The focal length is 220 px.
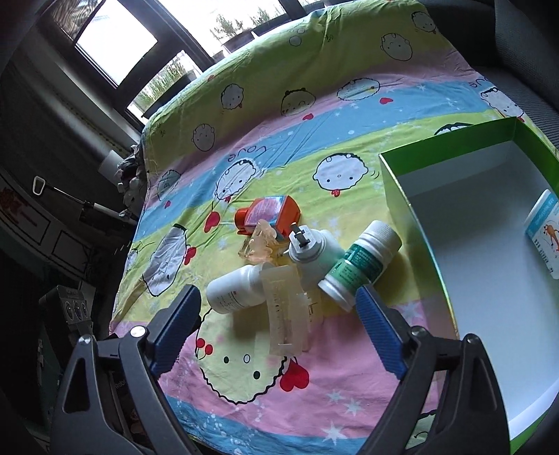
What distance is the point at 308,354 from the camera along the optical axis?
7.03 inches

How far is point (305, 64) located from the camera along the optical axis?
411 mm

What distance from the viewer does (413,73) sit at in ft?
0.985

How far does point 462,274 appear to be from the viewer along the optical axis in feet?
0.449

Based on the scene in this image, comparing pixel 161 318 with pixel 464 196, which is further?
pixel 464 196

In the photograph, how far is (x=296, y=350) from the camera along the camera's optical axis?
0.185 meters

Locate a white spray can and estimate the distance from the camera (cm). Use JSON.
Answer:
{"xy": [311, 250], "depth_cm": 18.7}

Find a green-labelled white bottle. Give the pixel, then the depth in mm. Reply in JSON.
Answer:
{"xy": [360, 263], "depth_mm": 167}

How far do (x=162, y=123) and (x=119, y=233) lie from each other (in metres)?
1.043

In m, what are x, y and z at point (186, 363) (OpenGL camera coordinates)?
(-0.128, -0.180, -0.228)

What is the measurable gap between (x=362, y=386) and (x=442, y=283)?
11.3 cm

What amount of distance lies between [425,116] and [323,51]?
1.019 ft

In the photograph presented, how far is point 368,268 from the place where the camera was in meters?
0.164

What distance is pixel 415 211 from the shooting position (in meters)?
0.190

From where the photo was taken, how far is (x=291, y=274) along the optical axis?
186 millimetres

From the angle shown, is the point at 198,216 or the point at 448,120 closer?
the point at 448,120

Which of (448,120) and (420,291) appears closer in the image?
(420,291)

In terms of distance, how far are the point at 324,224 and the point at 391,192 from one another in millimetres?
100

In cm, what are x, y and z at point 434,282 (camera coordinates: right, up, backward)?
(9.4, -3.3, -10.4)
